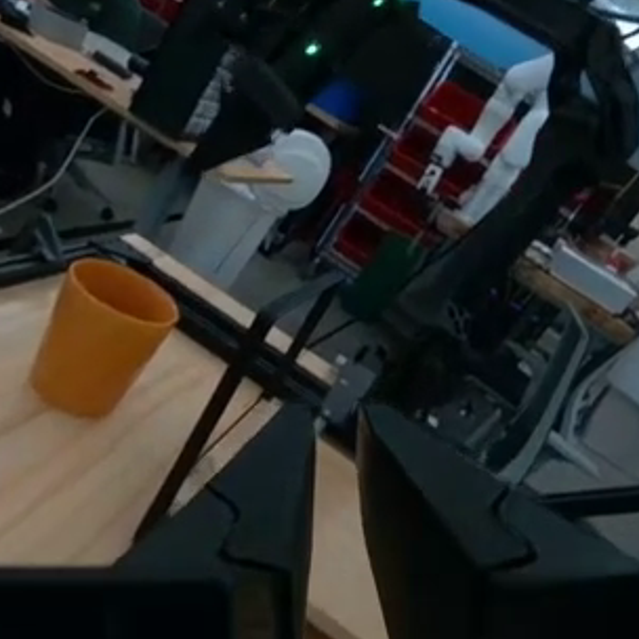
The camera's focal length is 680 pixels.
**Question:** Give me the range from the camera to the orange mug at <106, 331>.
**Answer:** 0.484 metres

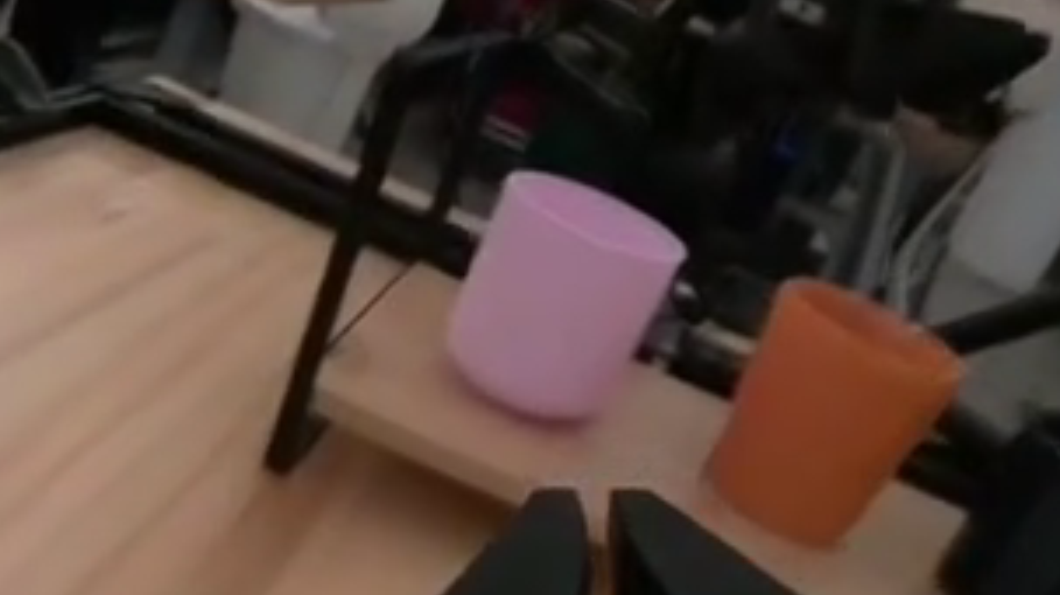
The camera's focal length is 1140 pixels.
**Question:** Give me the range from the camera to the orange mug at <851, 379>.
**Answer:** 0.483 metres

